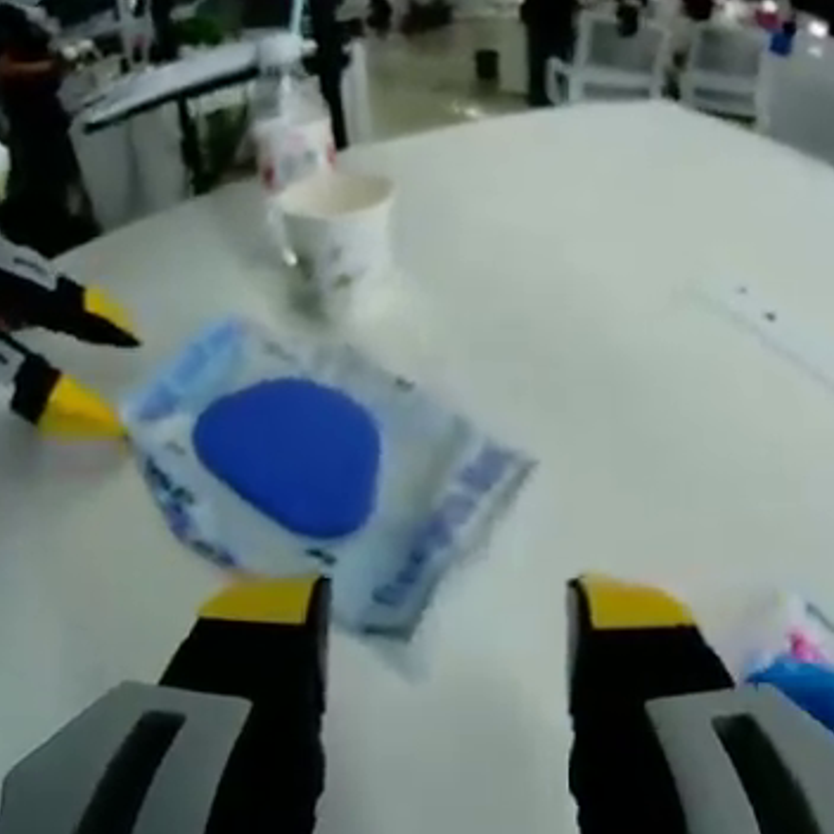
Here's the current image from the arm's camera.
Which way, left or right, should the white paper cup near (318, 238) be dragged across the image to reach the long white power strip near (813, 351)?
A: right
B: left
Answer: A
Would the robot find the white paper cup near (318, 238) too wide for its fingers, which open to 1 inch?
A: No
B: Yes
Answer: B
